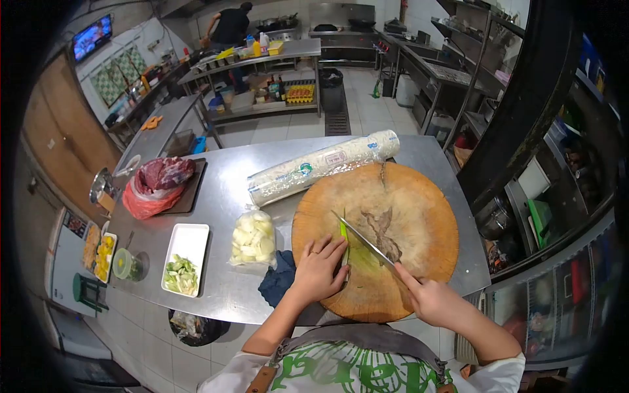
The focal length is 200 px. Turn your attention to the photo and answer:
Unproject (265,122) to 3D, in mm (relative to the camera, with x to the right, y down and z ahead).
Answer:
(-575, -769, 1905)

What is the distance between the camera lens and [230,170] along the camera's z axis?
0.649 m

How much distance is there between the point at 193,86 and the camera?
1964 millimetres

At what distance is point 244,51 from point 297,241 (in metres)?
1.774

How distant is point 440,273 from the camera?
34.7 cm

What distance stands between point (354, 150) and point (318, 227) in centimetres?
24.3

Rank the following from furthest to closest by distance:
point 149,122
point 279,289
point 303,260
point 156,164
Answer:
point 149,122 > point 156,164 > point 279,289 > point 303,260

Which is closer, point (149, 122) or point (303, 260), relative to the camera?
point (303, 260)

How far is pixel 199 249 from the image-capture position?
0.467 m

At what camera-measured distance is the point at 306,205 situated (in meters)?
0.459

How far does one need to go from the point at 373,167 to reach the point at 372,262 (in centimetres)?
24.6

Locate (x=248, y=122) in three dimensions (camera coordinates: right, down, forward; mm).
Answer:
(-766, -775, 1892)

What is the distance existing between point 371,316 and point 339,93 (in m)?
2.076

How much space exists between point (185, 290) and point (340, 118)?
1951 mm

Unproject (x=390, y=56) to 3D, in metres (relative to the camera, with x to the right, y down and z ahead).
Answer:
(0.757, -1.557, 1.732)

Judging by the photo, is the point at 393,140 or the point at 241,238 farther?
the point at 393,140

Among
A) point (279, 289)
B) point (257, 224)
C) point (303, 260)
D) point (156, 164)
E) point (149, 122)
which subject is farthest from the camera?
point (149, 122)

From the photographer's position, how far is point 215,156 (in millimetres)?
671

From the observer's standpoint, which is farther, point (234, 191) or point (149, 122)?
point (149, 122)

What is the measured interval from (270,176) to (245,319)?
364 millimetres

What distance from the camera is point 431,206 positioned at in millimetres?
435

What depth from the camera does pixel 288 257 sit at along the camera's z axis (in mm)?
431

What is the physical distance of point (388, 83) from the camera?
209.2cm
